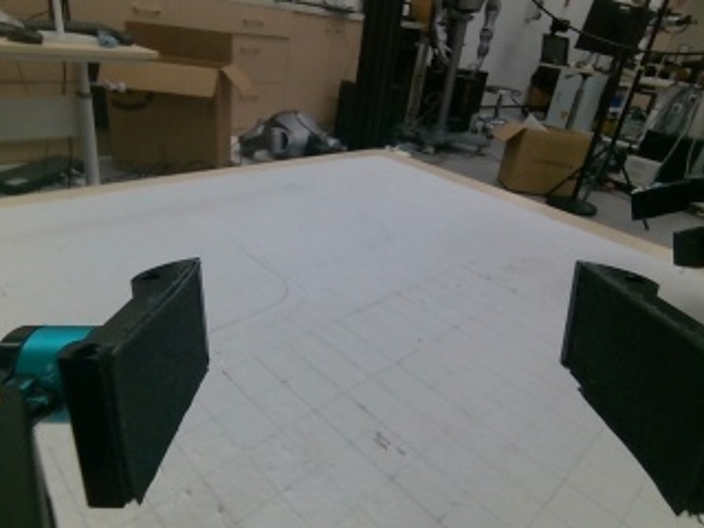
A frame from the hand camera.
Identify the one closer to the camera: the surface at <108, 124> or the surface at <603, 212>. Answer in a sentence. Measured from the camera, the closer of the surface at <108, 124> and the surface at <603, 212> is the surface at <108, 124>.
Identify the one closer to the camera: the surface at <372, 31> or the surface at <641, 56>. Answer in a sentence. Measured from the camera, the closer of the surface at <372, 31> and the surface at <641, 56> is the surface at <372, 31>.
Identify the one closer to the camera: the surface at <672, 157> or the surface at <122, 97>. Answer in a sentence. Measured from the camera, the closer of the surface at <672, 157> and the surface at <122, 97> is the surface at <122, 97>.
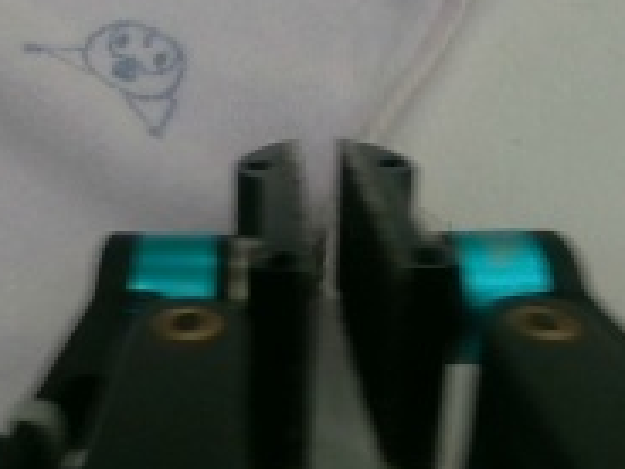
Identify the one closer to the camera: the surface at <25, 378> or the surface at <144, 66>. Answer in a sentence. Measured from the camera, the closer of the surface at <25, 378> and the surface at <144, 66> is the surface at <25, 378>.
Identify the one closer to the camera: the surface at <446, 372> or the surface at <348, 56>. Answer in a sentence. Measured from the camera, the closer of the surface at <446, 372> and the surface at <348, 56> is the surface at <446, 372>.
